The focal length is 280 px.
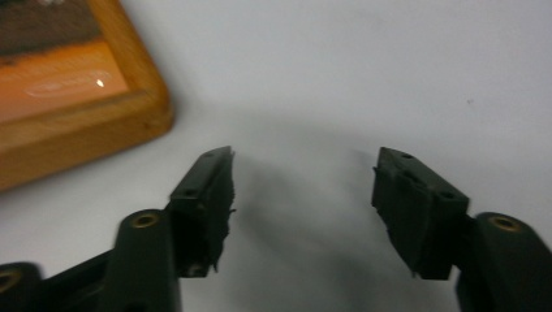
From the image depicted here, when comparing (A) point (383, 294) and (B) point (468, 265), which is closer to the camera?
(B) point (468, 265)

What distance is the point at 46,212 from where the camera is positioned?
11.7cm

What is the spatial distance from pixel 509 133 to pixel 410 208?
0.09 m

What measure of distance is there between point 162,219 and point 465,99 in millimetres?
140

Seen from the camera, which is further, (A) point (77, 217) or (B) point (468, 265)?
(A) point (77, 217)

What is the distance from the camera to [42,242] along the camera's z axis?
0.11 meters

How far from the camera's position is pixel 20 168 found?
0.10m

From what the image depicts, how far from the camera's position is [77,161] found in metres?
0.12

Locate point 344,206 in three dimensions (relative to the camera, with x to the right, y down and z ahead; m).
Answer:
(0.027, 0.020, 0.112)

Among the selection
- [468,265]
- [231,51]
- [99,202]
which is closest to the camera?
[468,265]

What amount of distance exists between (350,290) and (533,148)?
3.90 inches

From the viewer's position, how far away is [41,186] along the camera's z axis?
0.12m

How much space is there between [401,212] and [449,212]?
1.4 centimetres

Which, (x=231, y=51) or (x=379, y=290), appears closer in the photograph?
(x=379, y=290)

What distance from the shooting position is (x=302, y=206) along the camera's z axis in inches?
4.46

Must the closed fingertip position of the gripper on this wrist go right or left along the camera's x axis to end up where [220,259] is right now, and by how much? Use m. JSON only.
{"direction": "left", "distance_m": 0.029}

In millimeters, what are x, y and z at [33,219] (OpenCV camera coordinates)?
(-100, 26, 116)

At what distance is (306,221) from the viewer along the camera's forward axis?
0.362ft

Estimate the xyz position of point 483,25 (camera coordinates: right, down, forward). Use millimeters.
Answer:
(113, -71, 153)

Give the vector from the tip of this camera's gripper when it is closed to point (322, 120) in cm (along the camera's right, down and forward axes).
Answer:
(1.3, -2.3, 1.8)

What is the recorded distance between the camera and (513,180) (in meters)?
0.11

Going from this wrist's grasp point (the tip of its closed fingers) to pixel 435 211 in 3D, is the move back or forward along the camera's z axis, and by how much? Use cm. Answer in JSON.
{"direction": "back", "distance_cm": 4.8}

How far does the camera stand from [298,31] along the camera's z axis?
157 mm

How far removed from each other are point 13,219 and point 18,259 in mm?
18

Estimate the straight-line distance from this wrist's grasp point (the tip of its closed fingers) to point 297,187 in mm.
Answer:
8

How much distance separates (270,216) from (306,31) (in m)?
0.10

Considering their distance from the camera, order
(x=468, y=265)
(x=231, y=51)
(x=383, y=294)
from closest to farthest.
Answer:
(x=468, y=265), (x=383, y=294), (x=231, y=51)
